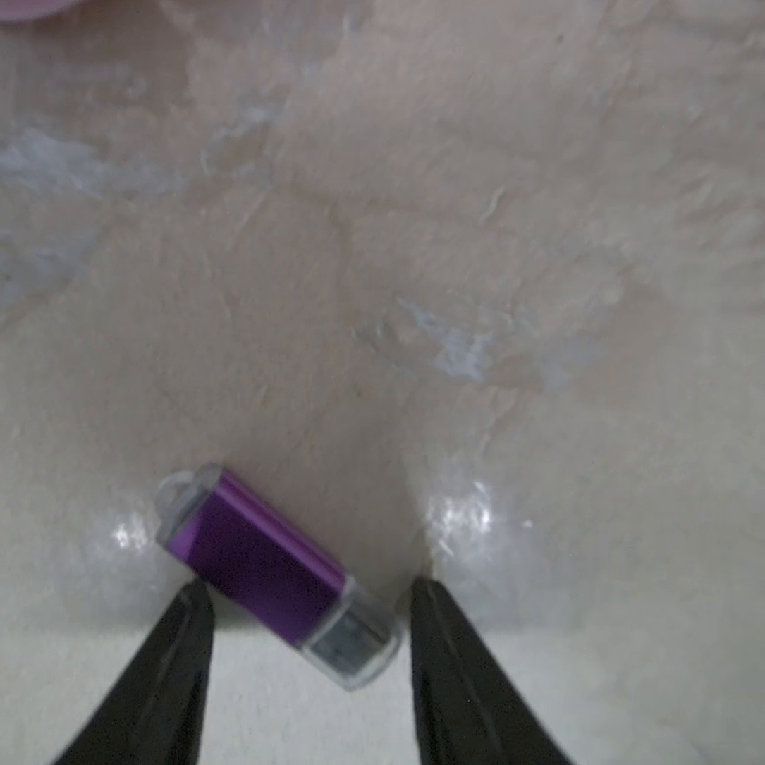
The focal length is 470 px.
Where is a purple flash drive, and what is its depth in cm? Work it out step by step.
Pixel: (221, 531)
Edge pixels: (162, 482), (388, 662)
Span in pixels = sqrt((388 - 162)**2 + (662 - 482)**2) = 289 px
True span ~ 5.4 cm
Depth = focal length * true span / span in pixels = 470 * 5.4 / 289 = 8.8 cm
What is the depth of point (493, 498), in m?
0.087
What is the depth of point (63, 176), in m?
0.076
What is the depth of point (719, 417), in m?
0.085
